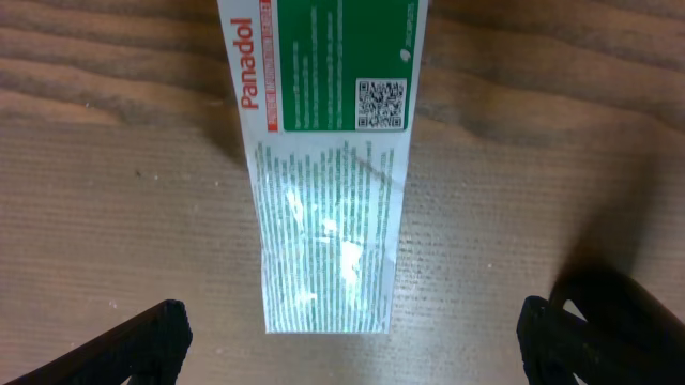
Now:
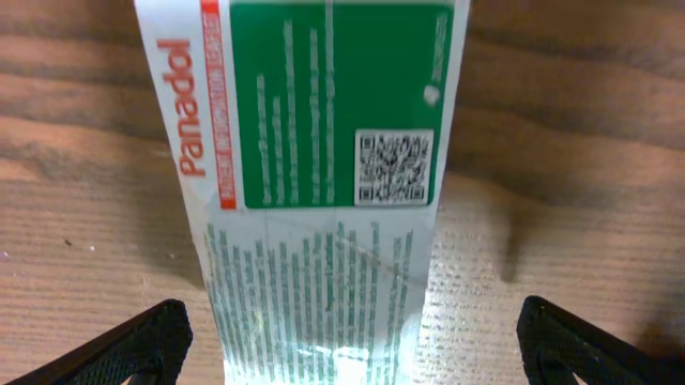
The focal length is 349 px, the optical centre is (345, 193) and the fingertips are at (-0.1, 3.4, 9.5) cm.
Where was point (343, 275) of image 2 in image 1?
[347, 179]
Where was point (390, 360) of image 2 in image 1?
[379, 246]
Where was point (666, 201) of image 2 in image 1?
[586, 140]
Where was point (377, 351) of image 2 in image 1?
[370, 237]
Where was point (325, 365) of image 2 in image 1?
[334, 246]
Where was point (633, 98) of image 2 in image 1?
[557, 63]
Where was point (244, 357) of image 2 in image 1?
[278, 241]
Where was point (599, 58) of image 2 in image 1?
[533, 32]
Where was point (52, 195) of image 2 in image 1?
[129, 136]
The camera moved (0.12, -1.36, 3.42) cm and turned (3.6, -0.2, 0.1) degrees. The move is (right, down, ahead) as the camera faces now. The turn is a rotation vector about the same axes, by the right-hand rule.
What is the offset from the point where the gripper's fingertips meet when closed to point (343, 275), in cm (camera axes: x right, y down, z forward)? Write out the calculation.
Match in image 1: (347, 179)
Lens distortion: small
With the camera's turn undone = (347, 179) rotated by (-3.6, 0.2, -0.1) degrees = (348, 201)
Disparity in y = 201 - 275 = -74 px
Pixels from centre = 201 - 193 = 8 px
Depth = (focal length * move down - pixels from centre * move ahead) / disparity = (349 * (-1.36) - 8 * 3.42) / (-74) = (-474.64 - 27.36) / (-74) = -502 / (-74) = 6.8 cm
Right of the camera = (x - centre x) * depth / focal length = (343 - 345) * 6.8 / 349 = 0.0 cm
Down from the camera = (y - centre y) * depth / focal length = (275 - 193) * 6.8 / 349 = 1.6 cm
From the fingertips = (right, down, depth) - fingertips = (0.0, 1.6, 6.8) - (-0.1, 3.4, 9.5) = (0.1, -1.8, -2.7) cm
Between the fingers? no
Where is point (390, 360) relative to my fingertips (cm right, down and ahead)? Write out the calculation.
Match in image 1: (379, 246)
Lens distortion: small
With the camera's turn undone = (379, 246) rotated by (-3.6, 0.2, -0.1) degrees = (381, 269)
Disparity in y = 269 - 360 = -91 px
Pixels from centre = 269 - 193 = 76 px
Depth = (focal length * move down - pixels from centre * move ahead) / disparity = (349 * (-1.36) - 76 * 3.42) / (-91) = (-474.64 - 259.92) / (-91) = -734.56 / (-91) = 8.1 cm
Right of the camera = (x - centre x) * depth / focal length = (390 - 345) * 8.1 / 349 = 1.0 cm
Down from the camera = (y - centre y) * depth / focal length = (360 - 193) * 8.1 / 349 = 3.9 cm
From the fingertips = (right, down, depth) - fingertips = (1.0, 3.9, 8.1) - (-0.1, 3.4, 9.5) = (1.1, 0.5, -1.4) cm
Between the fingers? yes
